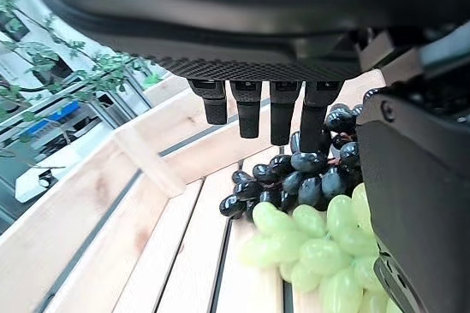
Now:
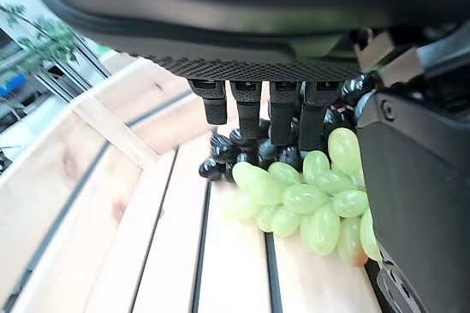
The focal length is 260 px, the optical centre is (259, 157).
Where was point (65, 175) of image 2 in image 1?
[97, 201]
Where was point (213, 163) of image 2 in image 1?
[234, 201]
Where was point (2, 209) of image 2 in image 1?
[35, 232]
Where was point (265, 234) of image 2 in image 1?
[284, 284]
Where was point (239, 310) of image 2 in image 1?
out of view
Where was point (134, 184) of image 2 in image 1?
[160, 212]
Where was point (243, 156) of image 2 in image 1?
[265, 194]
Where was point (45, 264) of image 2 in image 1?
[66, 290]
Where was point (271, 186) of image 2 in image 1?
[291, 232]
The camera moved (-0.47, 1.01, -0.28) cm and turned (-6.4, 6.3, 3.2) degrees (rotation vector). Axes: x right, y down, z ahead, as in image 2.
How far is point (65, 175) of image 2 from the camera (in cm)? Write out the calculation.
Same point in image 1: (97, 201)
Lens distortion: small
With the camera's turn undone = (97, 201) rotated by (6.4, -6.3, -3.2) degrees = (59, 184)
Disparity in y = 184 - 175 = 9 px, too small to triangulate
Depth ≈ 31.0 cm
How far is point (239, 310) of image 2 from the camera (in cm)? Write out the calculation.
Same point in image 1: out of view, so can't triangulate
Depth ≈ 20.7 cm
